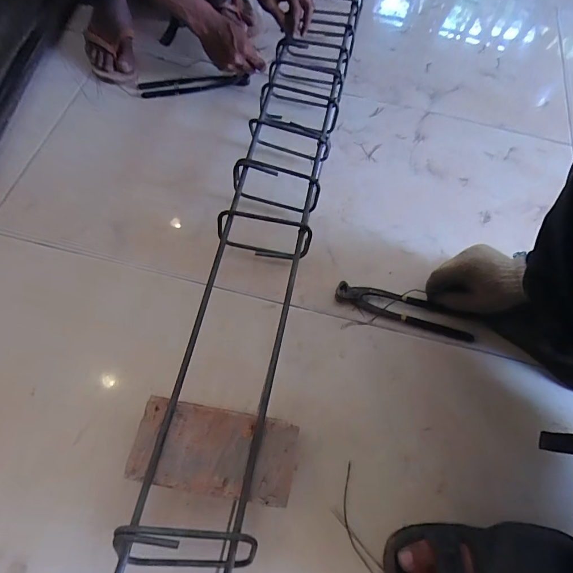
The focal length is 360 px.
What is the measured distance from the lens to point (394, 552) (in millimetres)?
435

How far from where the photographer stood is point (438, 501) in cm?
47.6

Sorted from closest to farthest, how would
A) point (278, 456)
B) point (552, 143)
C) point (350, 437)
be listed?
1. point (278, 456)
2. point (350, 437)
3. point (552, 143)

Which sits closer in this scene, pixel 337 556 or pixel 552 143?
pixel 337 556

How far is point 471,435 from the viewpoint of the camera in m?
0.513

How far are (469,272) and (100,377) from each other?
0.558 metres

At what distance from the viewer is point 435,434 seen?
1.691ft

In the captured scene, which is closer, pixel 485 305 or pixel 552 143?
pixel 485 305

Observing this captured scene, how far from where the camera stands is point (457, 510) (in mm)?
472

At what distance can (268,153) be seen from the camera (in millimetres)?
684

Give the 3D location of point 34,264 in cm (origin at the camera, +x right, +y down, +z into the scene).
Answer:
(-38.9, -3.5, 56.1)

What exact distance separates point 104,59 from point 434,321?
0.770m

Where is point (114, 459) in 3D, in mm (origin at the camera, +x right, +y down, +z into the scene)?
(-226, 227, 474)

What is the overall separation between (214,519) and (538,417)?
18.71 inches

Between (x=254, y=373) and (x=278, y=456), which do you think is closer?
(x=278, y=456)

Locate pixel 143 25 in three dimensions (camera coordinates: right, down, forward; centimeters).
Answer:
(-25.8, -46.9, 65.6)

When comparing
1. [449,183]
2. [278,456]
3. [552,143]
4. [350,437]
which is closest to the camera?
[278,456]

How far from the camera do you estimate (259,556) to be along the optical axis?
43.2 centimetres

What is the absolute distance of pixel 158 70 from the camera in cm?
79.9

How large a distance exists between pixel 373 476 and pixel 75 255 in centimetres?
54.5

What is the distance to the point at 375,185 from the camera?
0.713 metres

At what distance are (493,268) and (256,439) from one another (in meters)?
0.410

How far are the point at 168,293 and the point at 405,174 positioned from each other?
515mm
